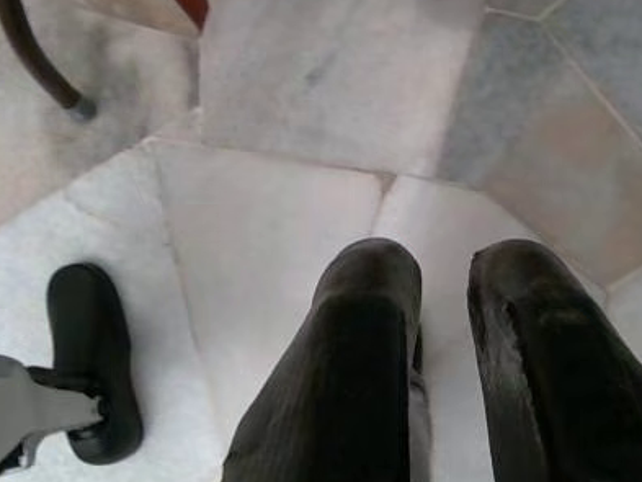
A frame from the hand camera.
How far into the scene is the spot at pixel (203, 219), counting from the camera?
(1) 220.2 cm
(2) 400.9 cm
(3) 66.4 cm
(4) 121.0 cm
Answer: 3
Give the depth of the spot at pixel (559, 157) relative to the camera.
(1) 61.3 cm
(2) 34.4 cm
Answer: 1
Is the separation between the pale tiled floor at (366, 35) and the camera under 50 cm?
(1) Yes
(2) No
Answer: 2
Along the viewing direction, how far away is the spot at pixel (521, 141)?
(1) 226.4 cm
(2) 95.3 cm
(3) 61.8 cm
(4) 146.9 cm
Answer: 3
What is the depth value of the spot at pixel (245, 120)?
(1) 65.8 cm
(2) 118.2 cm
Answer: 1
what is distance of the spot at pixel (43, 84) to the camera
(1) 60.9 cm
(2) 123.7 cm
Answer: 1
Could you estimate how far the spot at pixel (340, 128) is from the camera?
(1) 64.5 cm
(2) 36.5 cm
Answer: 1
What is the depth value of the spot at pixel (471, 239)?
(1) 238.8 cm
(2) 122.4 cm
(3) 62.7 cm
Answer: 3
